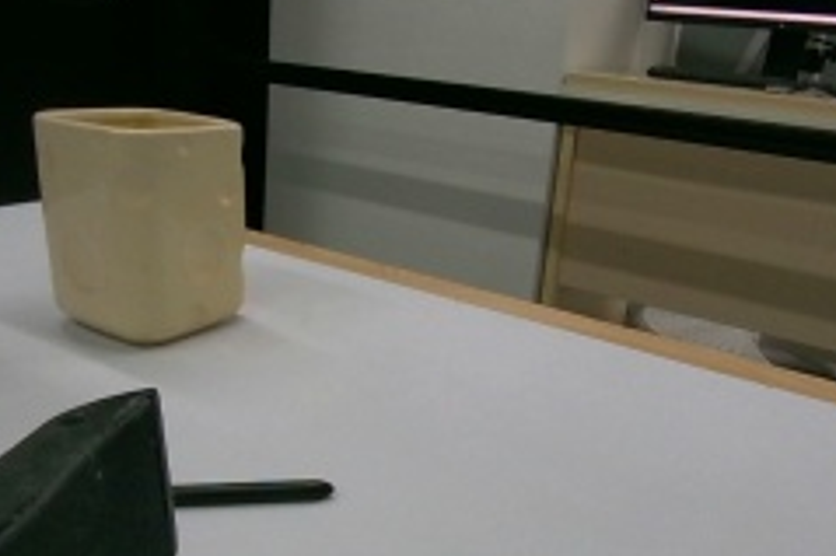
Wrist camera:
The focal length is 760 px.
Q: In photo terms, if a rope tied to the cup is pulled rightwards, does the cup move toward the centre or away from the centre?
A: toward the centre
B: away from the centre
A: A
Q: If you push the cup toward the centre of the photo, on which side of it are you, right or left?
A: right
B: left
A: B
